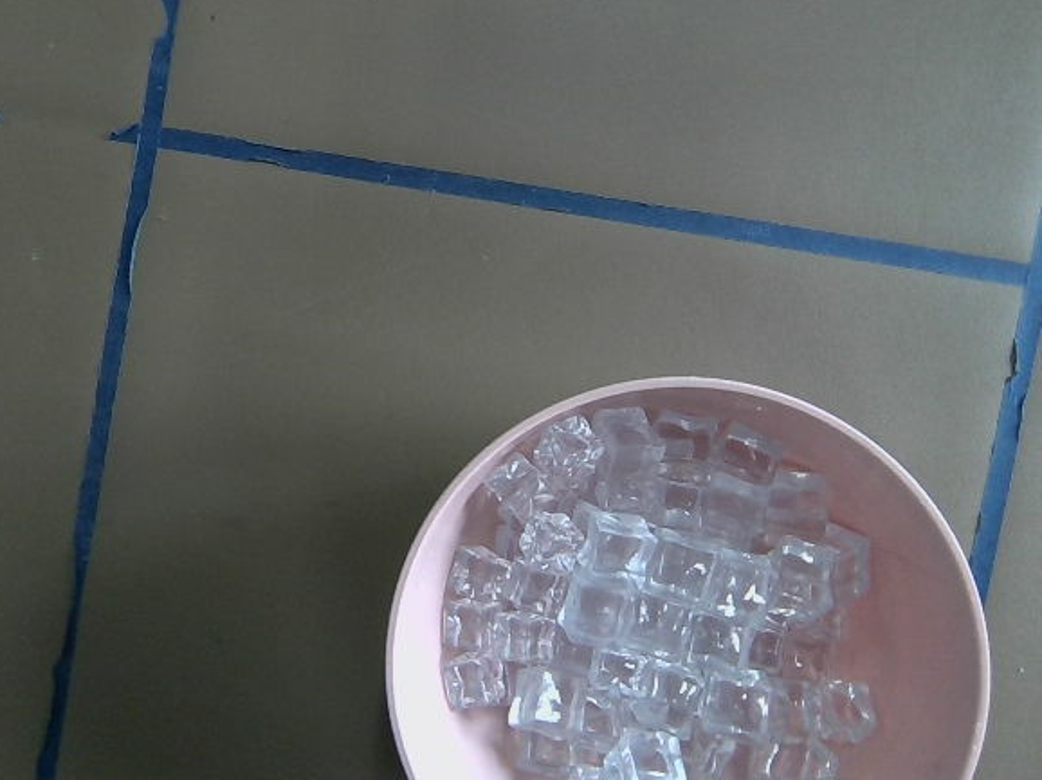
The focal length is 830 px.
Is the ice at column 471, row 676 more than 5 centimeters in width? True or false?
False.
camera to the ice at column 471, row 676 distance pls
Around 33.4 centimeters.
